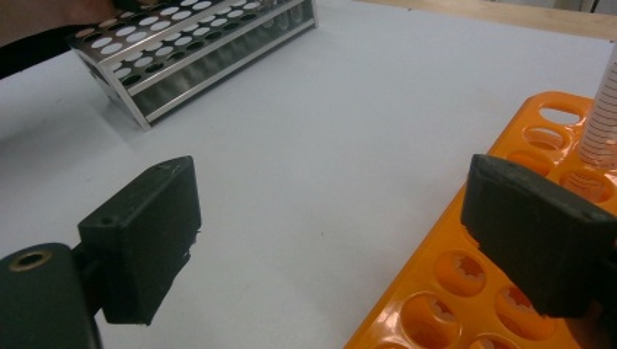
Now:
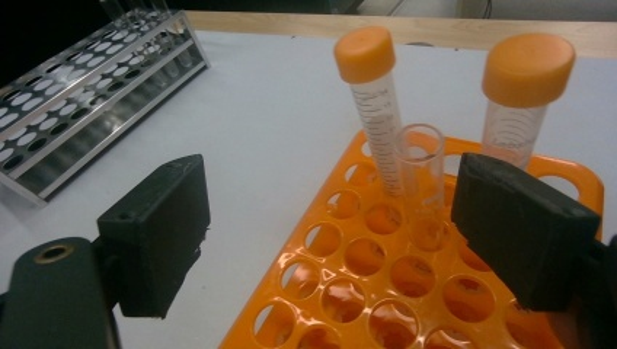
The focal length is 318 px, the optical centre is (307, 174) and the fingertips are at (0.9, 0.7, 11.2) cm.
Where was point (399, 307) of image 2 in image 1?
out of view
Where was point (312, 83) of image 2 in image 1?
[435, 54]
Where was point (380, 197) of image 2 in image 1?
[576, 162]
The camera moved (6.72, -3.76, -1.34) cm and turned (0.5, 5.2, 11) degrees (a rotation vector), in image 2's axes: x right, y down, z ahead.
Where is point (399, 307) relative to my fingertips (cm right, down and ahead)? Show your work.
Same point in image 1: out of view, so can't triangulate
Depth ≈ 13.0 cm
Right of the camera = (x - centre x) * depth / focal length = (399 - 307) * 13.0 / 318 = 3.8 cm
Down from the camera = (y - centre y) * depth / focal length = (307 - 174) * 13.0 / 318 = 5.4 cm
Offset = (right, down, depth) - fingertips = (3.8, 5.4, 13.0) - (0.9, 0.7, 11.2) = (2.9, 4.7, 1.8) cm
Between the fingers? no
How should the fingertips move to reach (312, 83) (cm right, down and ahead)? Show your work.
Same point in image 1: (435, 54)
Lens distortion: small
With the camera's turn undone = (435, 54) rotated by (-0.5, -5.2, -11) degrees = (379, 42)
Parallax in x = 379 - 312 = 67 px
Pixels from centre = 379 - 307 = 72 px
Depth = (focal length * move right - pixels from centre * move ahead) / parallax = (318 * 6.72 - 72 * (-1.34)) / 67 = (2136.96 - (-96.48)) / 67 = 2233.44 / 67 = 33.3 cm
Right of the camera = (x - centre x) * depth / focal length = (312 - 307) * 33.3 / 318 = 0.5 cm
Down from the camera = (y - centre y) * depth / focal length = (83 - 174) * 33.3 / 318 = -9.5 cm
Offset = (right, down, depth) - fingertips = (0.5, -9.5, 33.3) - (0.9, 0.7, 11.2) = (-0.4, -10.2, 22.1) cm
Between the fingers? no
